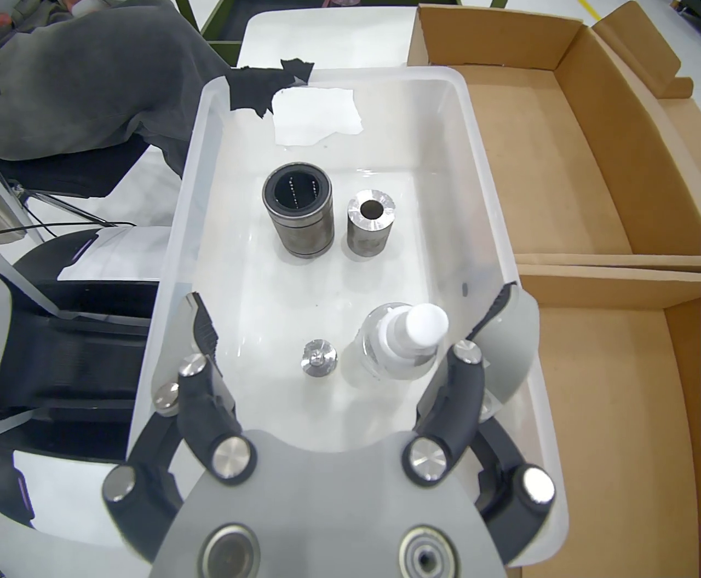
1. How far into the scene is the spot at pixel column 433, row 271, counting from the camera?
239 millimetres
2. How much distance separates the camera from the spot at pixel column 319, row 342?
181 millimetres
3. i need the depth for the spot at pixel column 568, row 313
225 millimetres
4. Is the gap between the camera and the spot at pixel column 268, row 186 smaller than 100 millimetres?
nope
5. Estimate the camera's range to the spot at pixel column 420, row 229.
259 millimetres
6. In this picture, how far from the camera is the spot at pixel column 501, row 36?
299 millimetres
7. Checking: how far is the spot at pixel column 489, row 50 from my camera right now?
315 millimetres
